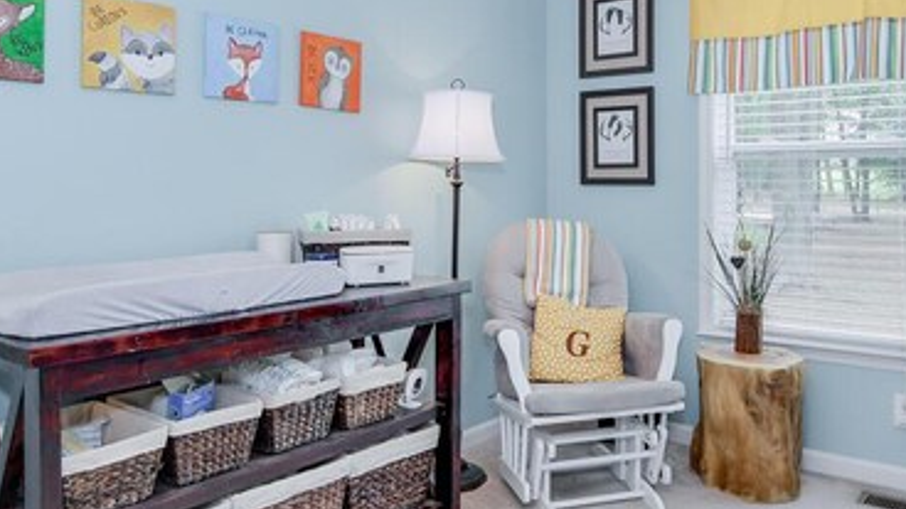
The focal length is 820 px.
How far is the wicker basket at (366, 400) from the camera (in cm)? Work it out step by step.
Edge pixels: (337, 426), (403, 363)
Physical span ≈ 27.8 cm
Apparent span = √((403 - 337)² + (426 - 363)²) = 91 px
Distance = focal length × physical span / apparent span = 820 × 27.8 / 91 = 250.5 cm
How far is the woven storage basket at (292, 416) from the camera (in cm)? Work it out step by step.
Edge pixels: (256, 449), (336, 382)
Physical span ≈ 29.1 cm
Apparent span = √((336 - 256)² + (449 - 382)²) = 104 px
Distance = focal length × physical span / apparent span = 820 × 29.1 / 104 = 229.4 cm
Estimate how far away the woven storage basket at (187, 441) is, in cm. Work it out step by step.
Edge pixels: (110, 403), (259, 399)
Physical span ≈ 38.4 cm
Apparent span = √((259 - 110)² + (403 - 399)²) = 149 px
Distance = focal length × physical span / apparent span = 820 × 38.4 / 149 = 211.3 cm
